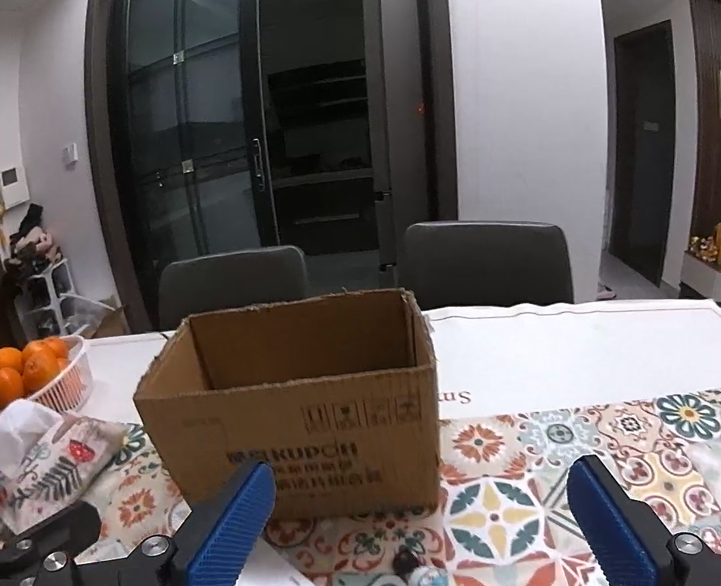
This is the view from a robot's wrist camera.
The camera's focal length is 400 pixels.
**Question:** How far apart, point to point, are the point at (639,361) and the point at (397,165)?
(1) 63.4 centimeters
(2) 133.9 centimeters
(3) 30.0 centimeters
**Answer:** (2) 133.9 centimeters

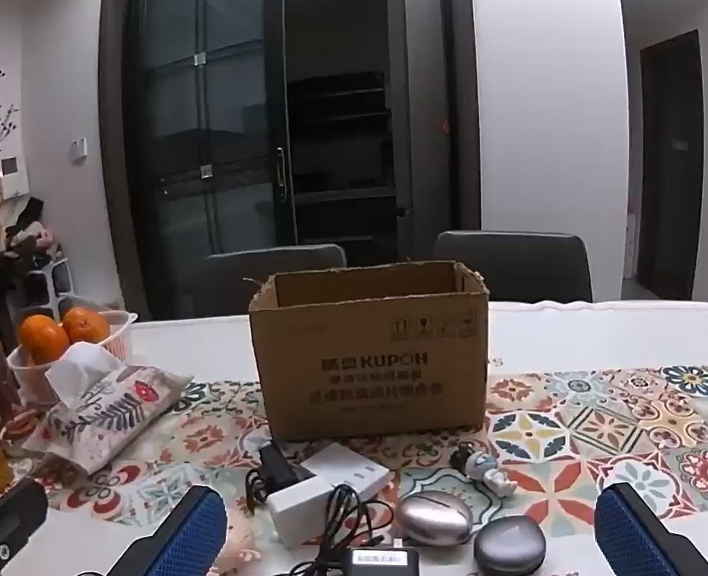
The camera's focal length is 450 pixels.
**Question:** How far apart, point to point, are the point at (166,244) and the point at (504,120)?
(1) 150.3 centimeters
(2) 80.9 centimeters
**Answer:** (1) 150.3 centimeters

